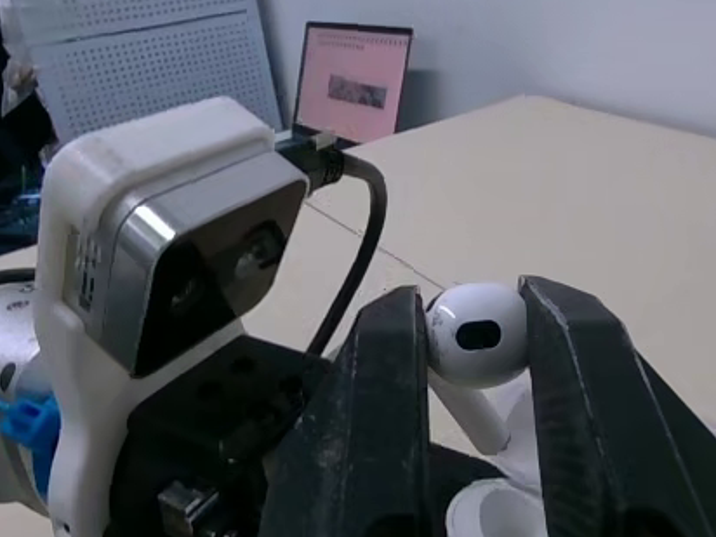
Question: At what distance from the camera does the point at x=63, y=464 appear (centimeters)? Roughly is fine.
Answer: 16 cm

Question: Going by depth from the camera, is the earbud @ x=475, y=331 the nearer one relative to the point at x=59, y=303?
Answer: yes

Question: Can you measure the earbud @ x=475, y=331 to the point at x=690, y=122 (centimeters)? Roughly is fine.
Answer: 73 cm

